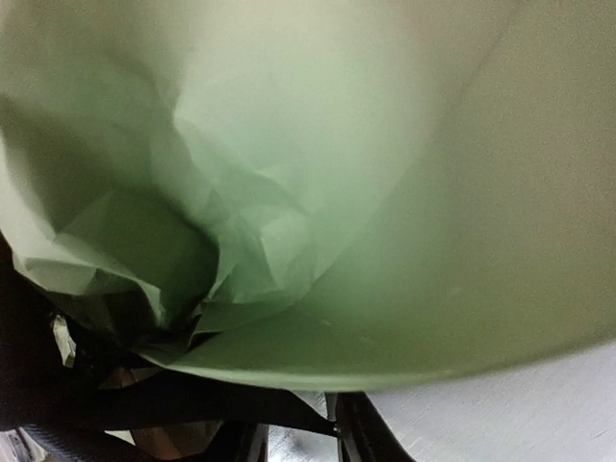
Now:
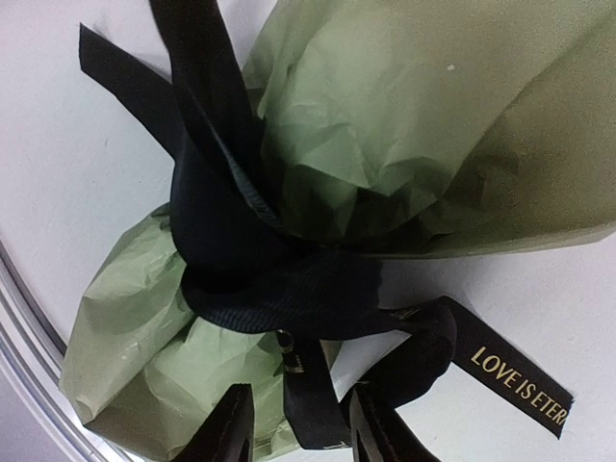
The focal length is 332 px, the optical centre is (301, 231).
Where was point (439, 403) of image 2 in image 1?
out of view
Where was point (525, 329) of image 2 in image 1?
[508, 430]
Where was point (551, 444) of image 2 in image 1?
out of view
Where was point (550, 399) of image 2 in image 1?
out of view
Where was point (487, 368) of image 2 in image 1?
out of view
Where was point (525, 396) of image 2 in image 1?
out of view
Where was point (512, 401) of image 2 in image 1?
out of view
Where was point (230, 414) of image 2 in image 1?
on the gripper
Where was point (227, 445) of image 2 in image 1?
on the gripper
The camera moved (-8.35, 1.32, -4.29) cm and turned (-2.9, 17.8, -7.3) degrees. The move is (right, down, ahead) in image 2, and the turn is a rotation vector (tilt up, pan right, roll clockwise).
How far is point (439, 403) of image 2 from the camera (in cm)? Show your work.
Same point in image 1: out of view, so can't triangulate
Estimated depth ≈ 14.7 cm
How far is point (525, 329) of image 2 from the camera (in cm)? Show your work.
Same point in image 1: (508, 430)
Lens distortion: too large to triangulate
Estimated depth ≈ 13.6 cm
